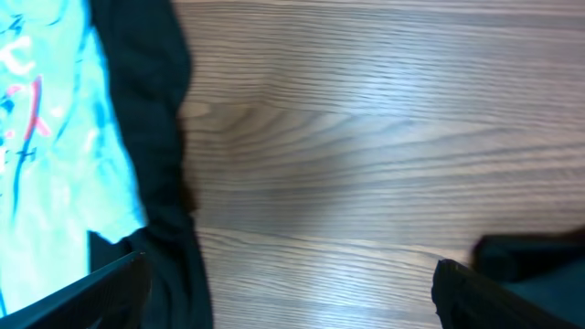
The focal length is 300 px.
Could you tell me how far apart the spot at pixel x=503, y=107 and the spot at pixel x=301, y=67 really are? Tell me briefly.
About 18.0 centimetres apart.
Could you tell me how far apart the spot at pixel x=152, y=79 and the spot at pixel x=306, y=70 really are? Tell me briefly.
About 13.2 centimetres apart.
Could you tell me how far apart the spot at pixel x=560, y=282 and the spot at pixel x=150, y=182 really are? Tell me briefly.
About 36.3 centimetres apart.
